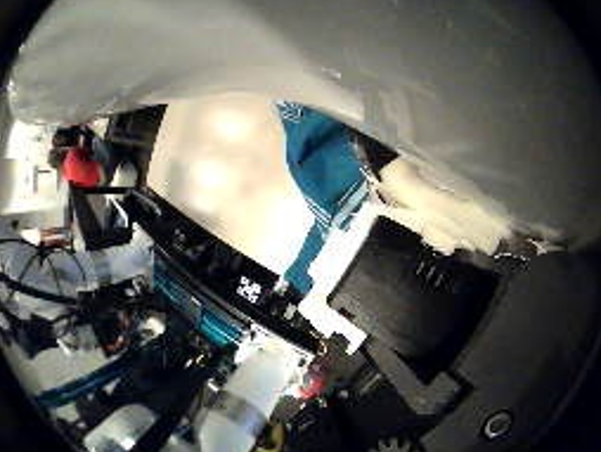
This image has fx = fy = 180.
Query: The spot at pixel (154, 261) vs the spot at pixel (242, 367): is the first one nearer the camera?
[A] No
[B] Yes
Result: A
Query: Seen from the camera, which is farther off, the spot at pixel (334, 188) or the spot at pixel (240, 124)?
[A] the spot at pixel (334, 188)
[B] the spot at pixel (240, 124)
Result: B
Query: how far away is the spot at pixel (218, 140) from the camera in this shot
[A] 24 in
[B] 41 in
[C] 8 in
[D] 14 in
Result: D
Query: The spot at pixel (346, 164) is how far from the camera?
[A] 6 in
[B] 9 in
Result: B
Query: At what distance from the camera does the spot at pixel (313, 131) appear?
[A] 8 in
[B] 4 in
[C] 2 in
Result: A
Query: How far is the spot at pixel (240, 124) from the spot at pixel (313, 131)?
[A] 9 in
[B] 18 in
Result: A
